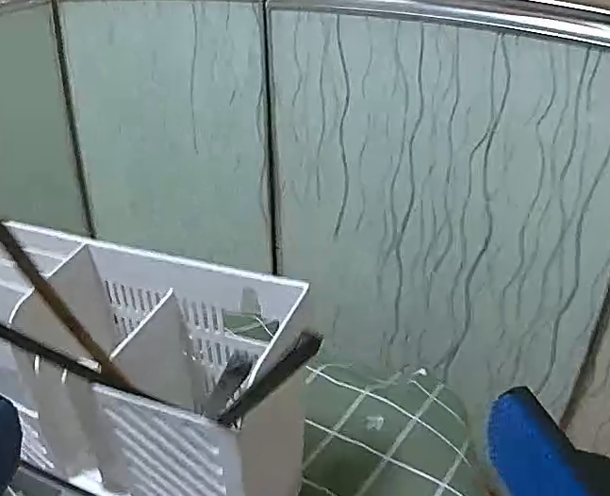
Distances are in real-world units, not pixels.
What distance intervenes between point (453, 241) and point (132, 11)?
1.823 feet

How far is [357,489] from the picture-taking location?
0.391 metres

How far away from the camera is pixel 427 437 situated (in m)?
0.434

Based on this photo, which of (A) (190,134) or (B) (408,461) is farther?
(A) (190,134)

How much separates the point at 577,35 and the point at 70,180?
2.931 ft

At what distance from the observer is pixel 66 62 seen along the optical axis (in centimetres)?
91.3

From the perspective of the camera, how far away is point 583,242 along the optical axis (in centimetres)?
55.4

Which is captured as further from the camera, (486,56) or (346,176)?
(346,176)

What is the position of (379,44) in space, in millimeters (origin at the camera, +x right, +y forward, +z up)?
(83, 595, 218)

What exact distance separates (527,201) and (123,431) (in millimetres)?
466

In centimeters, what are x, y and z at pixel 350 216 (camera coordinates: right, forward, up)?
(5.7, 72.4, 3.9)

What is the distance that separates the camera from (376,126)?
644 mm

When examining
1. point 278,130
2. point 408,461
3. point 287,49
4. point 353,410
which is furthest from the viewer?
point 278,130

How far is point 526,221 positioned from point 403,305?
0.210 metres

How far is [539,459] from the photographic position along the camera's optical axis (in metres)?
0.091

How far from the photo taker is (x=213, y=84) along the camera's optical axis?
75.2cm

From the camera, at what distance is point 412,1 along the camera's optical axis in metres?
0.551

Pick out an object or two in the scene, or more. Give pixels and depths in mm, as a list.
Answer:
- pale cabinet doors [446,205]: 637 mm
